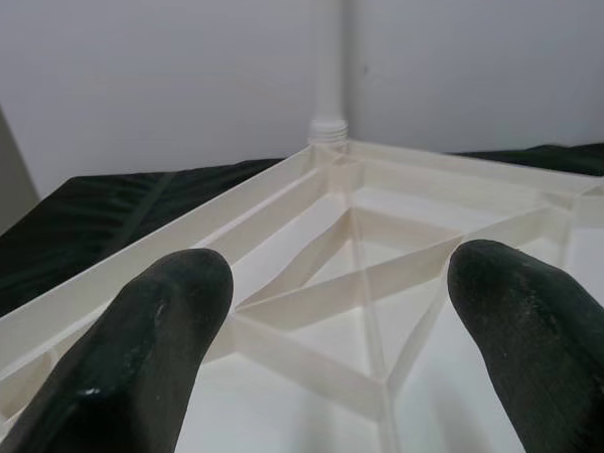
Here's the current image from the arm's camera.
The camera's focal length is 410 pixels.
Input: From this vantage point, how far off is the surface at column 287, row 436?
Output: The surface at column 287, row 436 appears at a camera distance of 7.7 inches.
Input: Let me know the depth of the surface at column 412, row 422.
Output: The surface at column 412, row 422 appears at a camera distance of 7.8 inches.
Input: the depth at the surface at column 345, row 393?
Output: Seen from the camera, the surface at column 345, row 393 lies at a depth of 8.3 inches.
